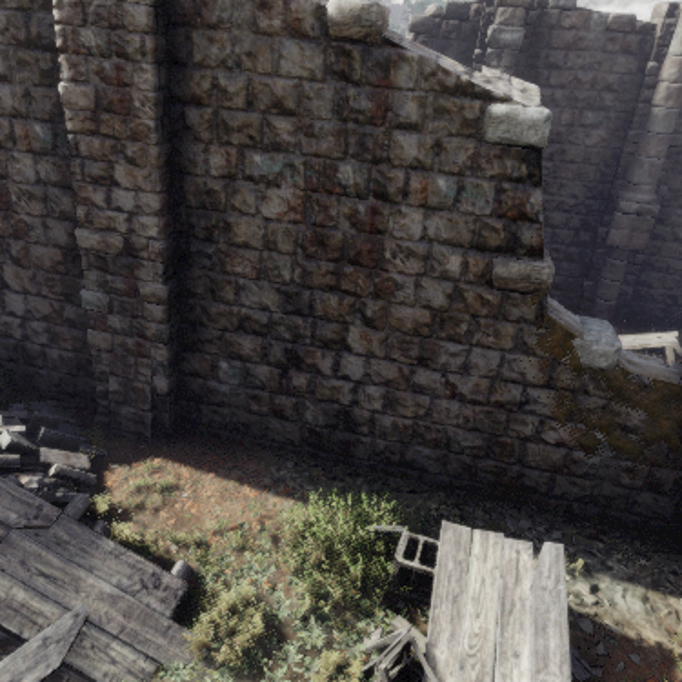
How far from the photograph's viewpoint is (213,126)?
748 cm

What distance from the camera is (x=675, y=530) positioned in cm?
892

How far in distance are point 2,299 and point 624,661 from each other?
404 inches

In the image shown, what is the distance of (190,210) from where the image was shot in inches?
321

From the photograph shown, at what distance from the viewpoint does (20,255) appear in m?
9.24

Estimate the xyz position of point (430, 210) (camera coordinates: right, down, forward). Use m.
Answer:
(1.16, -1.72, 7.38)

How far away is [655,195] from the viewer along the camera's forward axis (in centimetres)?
1478

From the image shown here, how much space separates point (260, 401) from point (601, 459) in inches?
205

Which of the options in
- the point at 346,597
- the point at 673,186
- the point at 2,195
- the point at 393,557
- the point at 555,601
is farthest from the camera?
the point at 673,186

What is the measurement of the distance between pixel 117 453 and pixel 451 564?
17.7ft

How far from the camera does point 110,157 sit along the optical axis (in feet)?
24.9

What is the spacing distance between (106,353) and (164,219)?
2.60 m

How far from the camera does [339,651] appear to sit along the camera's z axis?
675 cm

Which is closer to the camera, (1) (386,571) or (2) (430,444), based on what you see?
(1) (386,571)

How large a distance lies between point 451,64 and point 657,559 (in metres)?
7.46

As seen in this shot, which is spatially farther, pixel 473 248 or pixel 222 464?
pixel 222 464

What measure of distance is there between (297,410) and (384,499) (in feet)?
6.28

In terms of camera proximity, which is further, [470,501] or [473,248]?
[470,501]

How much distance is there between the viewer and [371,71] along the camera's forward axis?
22.0ft

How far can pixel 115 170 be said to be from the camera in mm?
7671

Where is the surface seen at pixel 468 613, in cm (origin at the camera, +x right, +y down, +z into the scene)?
(142, 297, 680)

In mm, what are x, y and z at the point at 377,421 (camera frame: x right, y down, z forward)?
(573, 1188, 9197)

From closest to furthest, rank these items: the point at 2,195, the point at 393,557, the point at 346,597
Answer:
the point at 346,597 → the point at 393,557 → the point at 2,195
